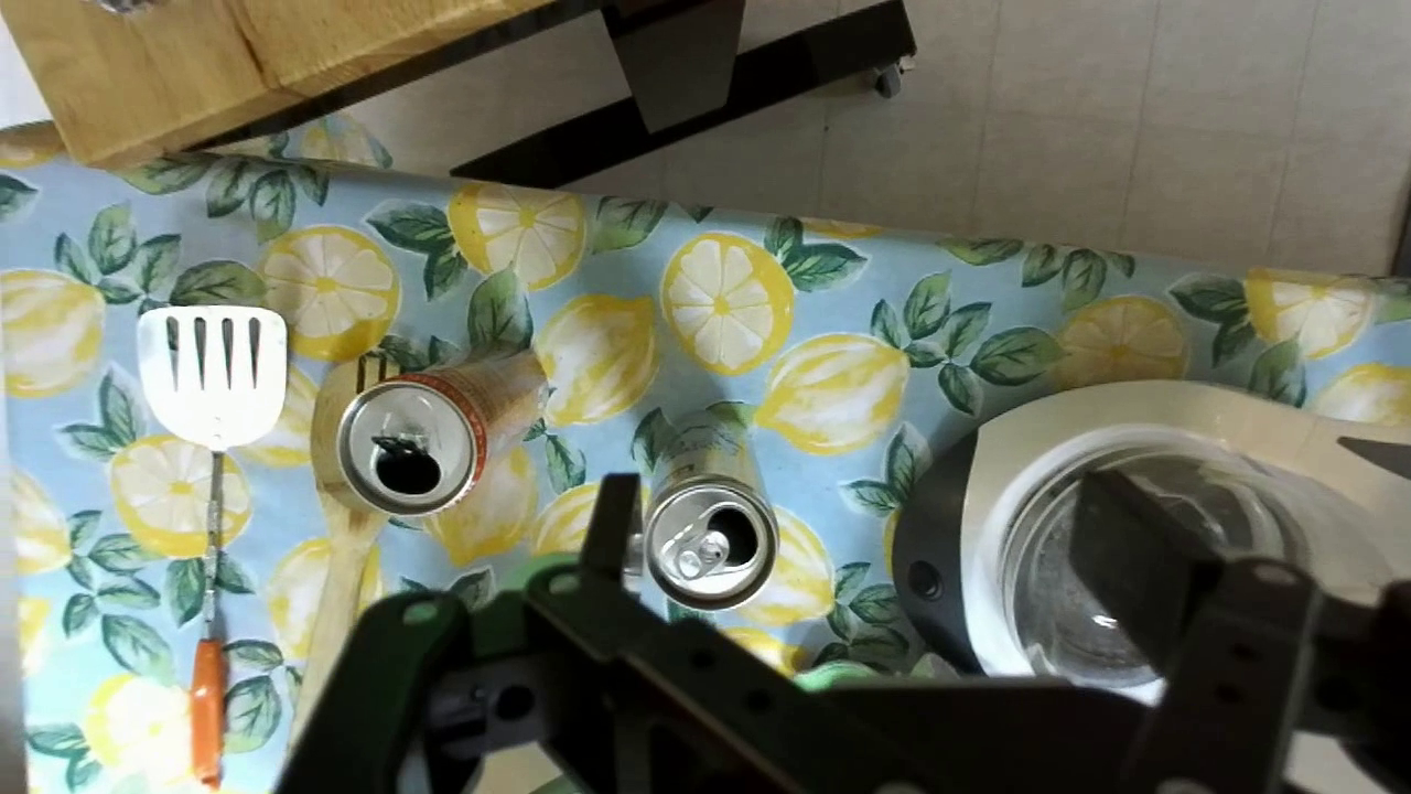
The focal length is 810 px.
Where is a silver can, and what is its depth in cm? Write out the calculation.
Position in the image: (433, 420)
Endpoints: (432, 369), (455, 501)
Size in pixels = sqrt((455 - 432)**2 + (501 - 369)**2) = 134 px
True size ~ 5.2 cm
Distance = focal length * true size / size in pixels = 810 * 5.2 / 134 = 31.4 cm
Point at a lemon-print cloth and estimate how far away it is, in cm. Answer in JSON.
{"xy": [854, 338], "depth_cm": 46.6}
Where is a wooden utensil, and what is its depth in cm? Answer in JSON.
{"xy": [355, 525], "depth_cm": 47.0}
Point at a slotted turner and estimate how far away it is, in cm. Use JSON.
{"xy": [213, 349], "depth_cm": 43.5}
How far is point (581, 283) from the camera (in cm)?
45.7
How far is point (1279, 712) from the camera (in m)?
0.08
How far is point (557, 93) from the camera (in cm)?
115.2
